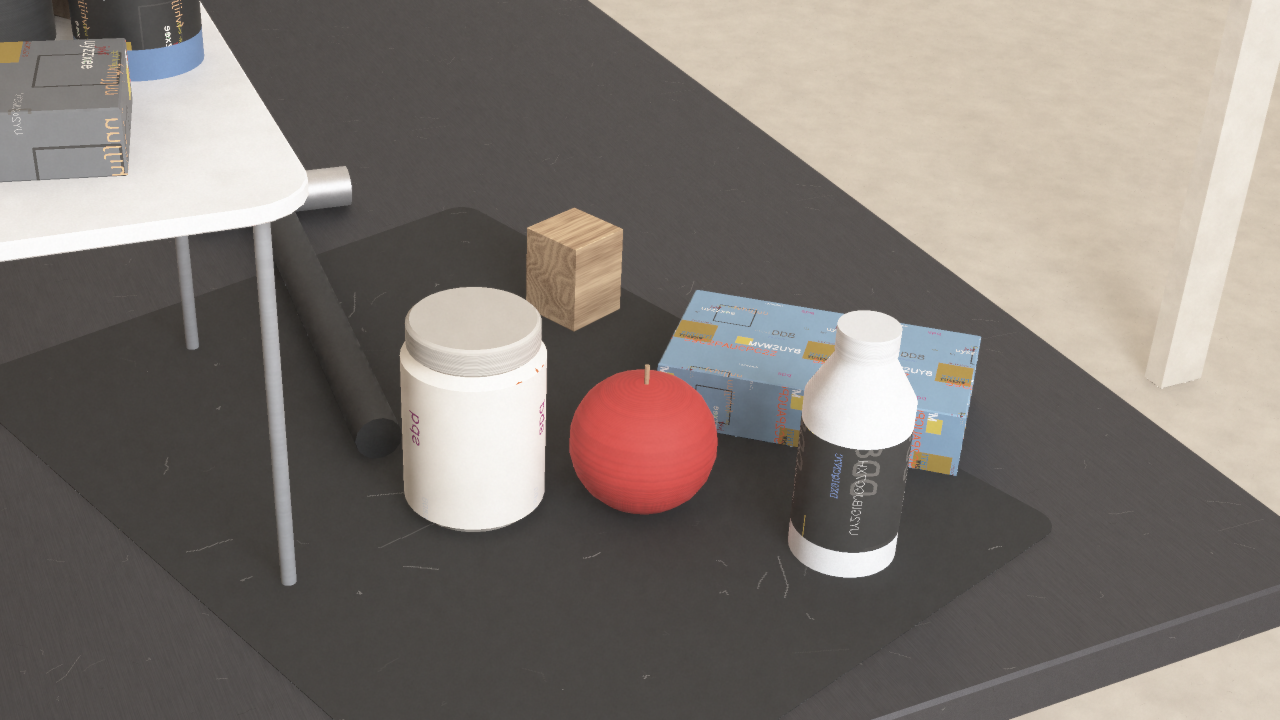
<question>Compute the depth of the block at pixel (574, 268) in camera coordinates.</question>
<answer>In camera coordinates, the block at pixel (574, 268) has a depth of 1.003m.</answer>
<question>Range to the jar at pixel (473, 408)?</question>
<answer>The range from the camera to the jar at pixel (473, 408) is 0.804m.</answer>
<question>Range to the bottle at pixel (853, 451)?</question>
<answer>From the lens, the bottle at pixel (853, 451) is about 0.793m away.</answer>
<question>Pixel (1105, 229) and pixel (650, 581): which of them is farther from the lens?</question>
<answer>Between pixel (650, 581) and pixel (1105, 229), the one that lies farther from the camera is pixel (1105, 229).</answer>
